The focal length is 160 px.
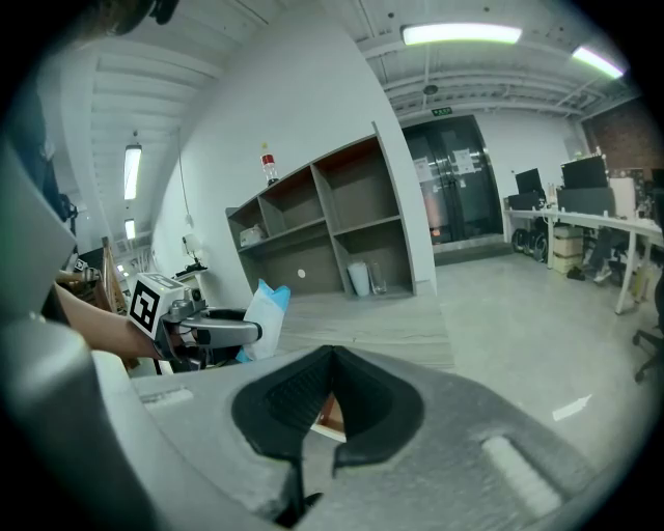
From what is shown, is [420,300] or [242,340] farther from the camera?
[420,300]

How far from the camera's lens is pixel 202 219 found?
1.146 metres

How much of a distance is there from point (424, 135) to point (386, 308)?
3.509 m

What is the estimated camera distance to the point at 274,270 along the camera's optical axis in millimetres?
933

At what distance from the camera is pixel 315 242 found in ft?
2.492

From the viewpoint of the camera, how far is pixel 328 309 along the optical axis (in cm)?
60.8

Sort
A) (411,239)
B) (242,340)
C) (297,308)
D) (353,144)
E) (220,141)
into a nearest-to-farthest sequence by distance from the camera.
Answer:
(242,340)
(353,144)
(411,239)
(297,308)
(220,141)

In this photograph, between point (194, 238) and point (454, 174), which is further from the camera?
point (454, 174)

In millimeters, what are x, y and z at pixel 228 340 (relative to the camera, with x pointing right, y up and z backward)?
(-129, -93, -157)

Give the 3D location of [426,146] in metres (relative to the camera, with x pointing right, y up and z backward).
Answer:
(1.735, 2.225, -2.330)

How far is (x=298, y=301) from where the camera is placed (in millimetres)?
778

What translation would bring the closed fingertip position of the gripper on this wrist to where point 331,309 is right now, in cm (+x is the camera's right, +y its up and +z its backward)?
(-0.9, -12.8, -49.4)

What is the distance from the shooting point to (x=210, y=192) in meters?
1.003

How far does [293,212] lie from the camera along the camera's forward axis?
0.754 metres

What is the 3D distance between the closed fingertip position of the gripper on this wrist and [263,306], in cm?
11.7

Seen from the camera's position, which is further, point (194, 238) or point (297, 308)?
point (194, 238)

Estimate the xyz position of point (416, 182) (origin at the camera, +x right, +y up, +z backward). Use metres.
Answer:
(0.304, 0.307, -0.514)

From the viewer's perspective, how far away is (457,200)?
2412 mm

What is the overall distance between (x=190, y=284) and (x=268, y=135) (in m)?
1.155

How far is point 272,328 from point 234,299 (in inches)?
52.20

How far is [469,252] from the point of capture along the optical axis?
8.040 feet

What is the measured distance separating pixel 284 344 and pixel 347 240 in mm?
480

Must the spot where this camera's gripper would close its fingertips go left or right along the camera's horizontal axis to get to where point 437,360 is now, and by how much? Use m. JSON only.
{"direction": "right", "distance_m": 0.205}

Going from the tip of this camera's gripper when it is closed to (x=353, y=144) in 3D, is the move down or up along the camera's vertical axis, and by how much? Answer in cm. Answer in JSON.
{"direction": "up", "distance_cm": 45.3}

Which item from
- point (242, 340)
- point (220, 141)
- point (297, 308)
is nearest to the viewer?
point (242, 340)

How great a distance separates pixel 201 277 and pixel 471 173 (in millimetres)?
4486

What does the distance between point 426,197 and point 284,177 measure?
9.822 ft
